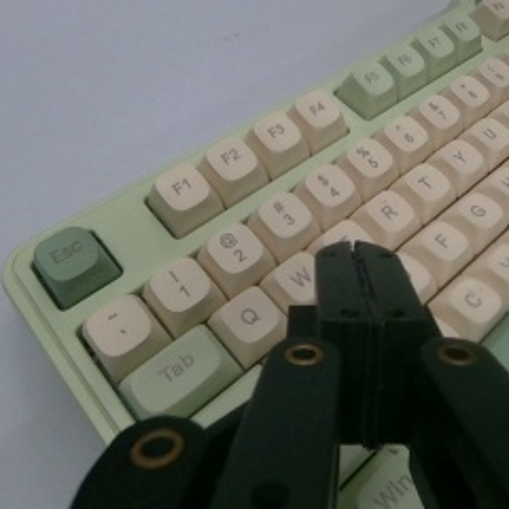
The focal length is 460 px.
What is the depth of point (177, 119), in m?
0.21
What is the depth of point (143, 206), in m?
0.15
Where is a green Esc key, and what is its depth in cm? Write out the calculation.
Location: (77, 268)
Edge pixels: (54, 233), (90, 291)
Size in the image = sqrt((90 - 54)^2 + (291 - 233)^2) = 68 px
Actual size: about 1.9 cm
Depth = focal length * actual size / size in the image = 460 * 1.9 / 68 = 12.9 cm
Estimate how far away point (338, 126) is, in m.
0.17
